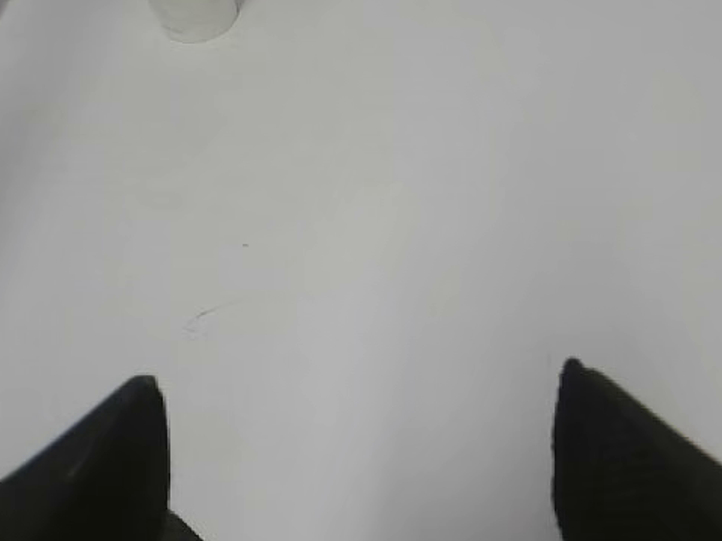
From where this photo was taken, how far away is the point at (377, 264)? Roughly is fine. ~40 centimeters
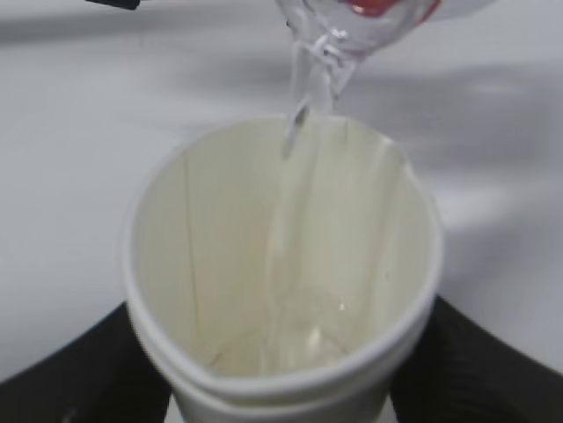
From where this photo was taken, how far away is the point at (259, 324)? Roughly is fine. ~16 centimeters
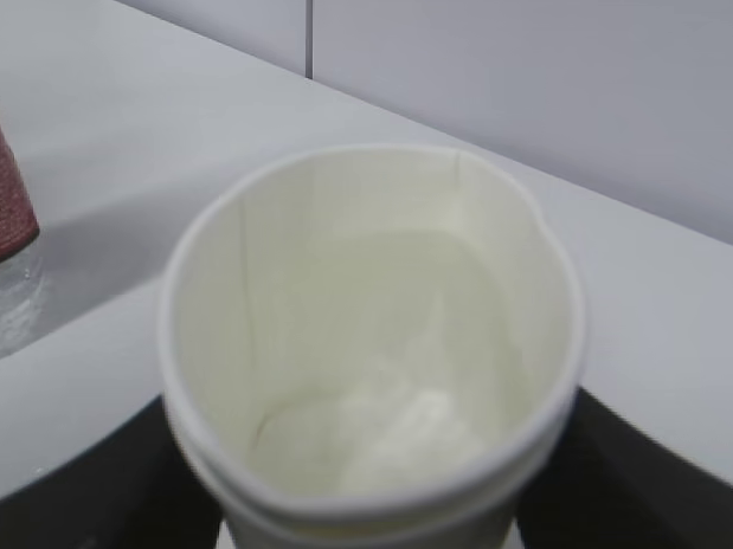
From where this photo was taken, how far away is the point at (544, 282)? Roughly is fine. ~10 centimeters
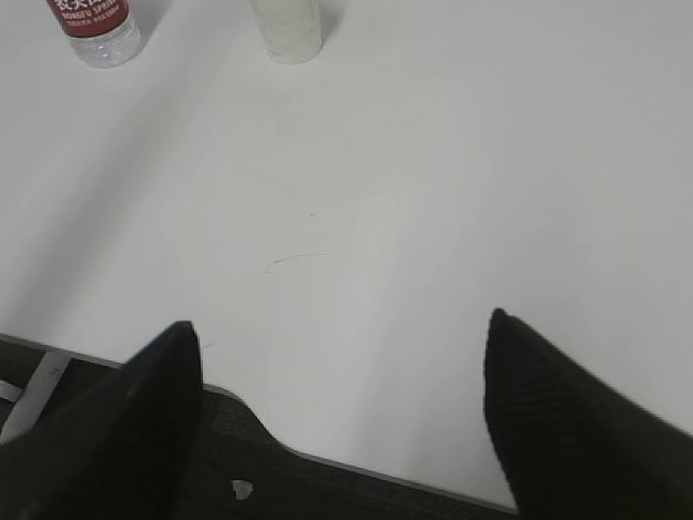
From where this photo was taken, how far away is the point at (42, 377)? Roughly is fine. ~129 centimeters
